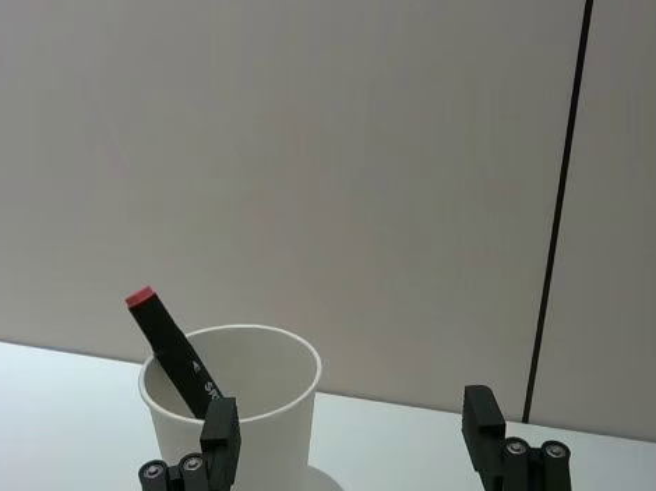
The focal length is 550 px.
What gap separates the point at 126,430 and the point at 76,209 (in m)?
0.182

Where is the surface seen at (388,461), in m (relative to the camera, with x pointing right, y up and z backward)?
(0.041, -0.146, -0.369)

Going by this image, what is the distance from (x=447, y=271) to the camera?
0.387 meters

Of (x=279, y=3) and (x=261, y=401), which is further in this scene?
(x=279, y=3)

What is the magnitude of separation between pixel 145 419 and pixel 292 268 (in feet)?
0.522

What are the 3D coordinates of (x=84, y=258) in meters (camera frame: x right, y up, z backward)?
(-0.206, -0.011, -0.469)

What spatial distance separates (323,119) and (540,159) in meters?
0.143

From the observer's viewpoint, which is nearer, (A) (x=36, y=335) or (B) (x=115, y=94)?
(B) (x=115, y=94)

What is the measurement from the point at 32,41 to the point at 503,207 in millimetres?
360

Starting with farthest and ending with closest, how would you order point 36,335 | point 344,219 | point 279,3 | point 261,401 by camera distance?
point 36,335 > point 344,219 > point 279,3 > point 261,401

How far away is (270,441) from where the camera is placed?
0.820ft

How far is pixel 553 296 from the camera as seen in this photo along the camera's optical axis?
37.2cm

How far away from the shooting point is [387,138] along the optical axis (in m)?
0.364

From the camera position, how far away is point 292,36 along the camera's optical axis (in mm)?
357

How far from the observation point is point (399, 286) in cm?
40.1

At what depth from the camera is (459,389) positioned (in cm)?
41.7

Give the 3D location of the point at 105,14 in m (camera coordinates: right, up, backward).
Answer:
(-0.155, 0.162, -0.385)

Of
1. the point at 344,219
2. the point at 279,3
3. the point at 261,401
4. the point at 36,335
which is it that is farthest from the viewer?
the point at 36,335

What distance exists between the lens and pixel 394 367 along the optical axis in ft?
1.400

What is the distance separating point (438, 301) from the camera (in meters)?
0.397

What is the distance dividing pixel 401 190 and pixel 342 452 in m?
0.185

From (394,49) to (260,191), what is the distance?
0.138m

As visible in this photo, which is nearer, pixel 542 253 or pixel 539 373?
pixel 542 253
